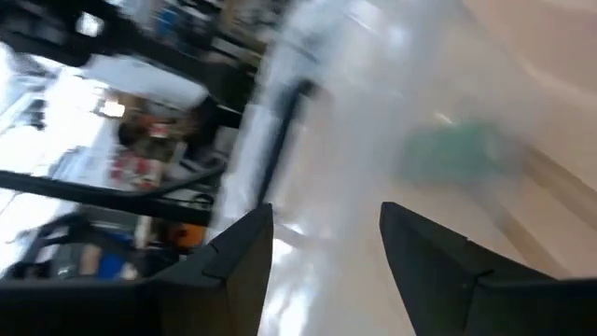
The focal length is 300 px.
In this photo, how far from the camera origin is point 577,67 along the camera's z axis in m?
0.207

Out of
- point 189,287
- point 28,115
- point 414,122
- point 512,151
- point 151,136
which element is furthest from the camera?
point 28,115

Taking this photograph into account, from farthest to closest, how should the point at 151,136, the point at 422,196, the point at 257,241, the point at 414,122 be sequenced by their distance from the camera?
the point at 151,136 → the point at 414,122 → the point at 422,196 → the point at 257,241

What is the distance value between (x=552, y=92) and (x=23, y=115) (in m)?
4.669

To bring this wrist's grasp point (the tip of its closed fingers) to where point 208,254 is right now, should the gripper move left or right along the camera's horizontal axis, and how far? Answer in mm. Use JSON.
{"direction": "left", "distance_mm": 30}

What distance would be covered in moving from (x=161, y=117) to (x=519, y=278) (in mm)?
3374

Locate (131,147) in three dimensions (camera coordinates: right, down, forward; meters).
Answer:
(-1.614, -0.194, 2.940)

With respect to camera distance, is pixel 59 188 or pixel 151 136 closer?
pixel 59 188

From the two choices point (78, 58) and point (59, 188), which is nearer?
point (78, 58)

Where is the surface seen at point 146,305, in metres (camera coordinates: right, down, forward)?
(-0.017, 0.016, 0.034)

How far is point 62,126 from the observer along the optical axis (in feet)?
11.771

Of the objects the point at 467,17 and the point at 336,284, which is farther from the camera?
the point at 336,284

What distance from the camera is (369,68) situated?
427mm

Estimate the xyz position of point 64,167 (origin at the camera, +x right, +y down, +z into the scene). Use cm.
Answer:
(-279.7, 0.8, 360.6)

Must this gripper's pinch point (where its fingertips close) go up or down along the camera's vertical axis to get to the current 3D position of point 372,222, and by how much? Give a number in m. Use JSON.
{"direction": "down", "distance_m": 0.043}

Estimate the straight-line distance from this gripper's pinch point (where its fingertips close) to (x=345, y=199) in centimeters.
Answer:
28.4

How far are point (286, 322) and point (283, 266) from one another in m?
0.081

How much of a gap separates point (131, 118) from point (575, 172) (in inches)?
140.90

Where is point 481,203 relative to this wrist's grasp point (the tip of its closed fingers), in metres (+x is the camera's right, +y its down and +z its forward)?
(0.135, 0.011, 0.128)

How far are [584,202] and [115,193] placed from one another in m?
0.751

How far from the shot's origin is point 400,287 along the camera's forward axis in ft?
0.298

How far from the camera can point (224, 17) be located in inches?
101.88

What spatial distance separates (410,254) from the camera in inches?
3.25

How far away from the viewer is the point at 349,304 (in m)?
0.330

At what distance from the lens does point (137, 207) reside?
68.6 cm

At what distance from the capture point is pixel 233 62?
0.559 m

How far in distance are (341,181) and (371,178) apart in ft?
0.189
